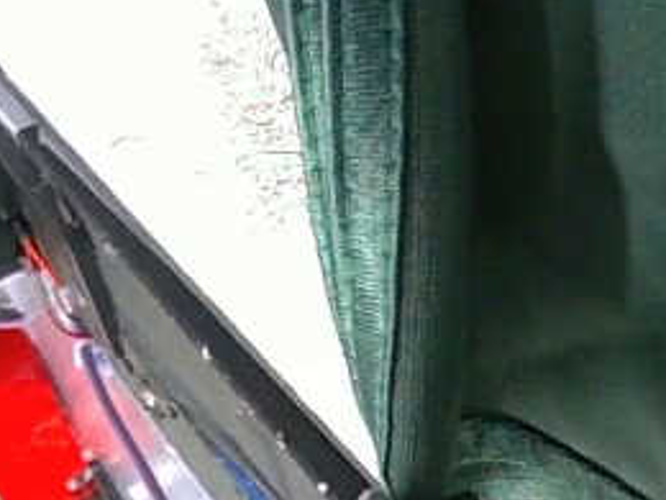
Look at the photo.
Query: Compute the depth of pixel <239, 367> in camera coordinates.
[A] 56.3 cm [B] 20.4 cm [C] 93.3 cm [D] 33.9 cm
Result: [D]
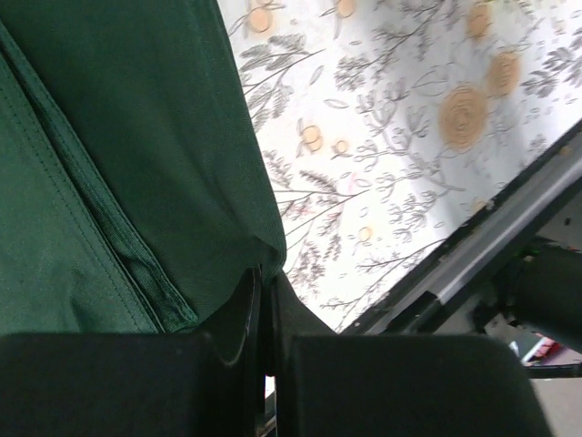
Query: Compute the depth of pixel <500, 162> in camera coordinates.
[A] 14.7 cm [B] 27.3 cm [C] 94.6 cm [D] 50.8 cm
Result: [B]
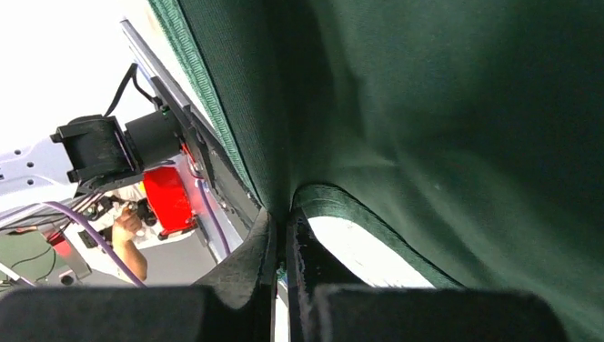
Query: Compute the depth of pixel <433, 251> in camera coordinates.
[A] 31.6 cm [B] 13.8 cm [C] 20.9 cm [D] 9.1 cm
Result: [B]
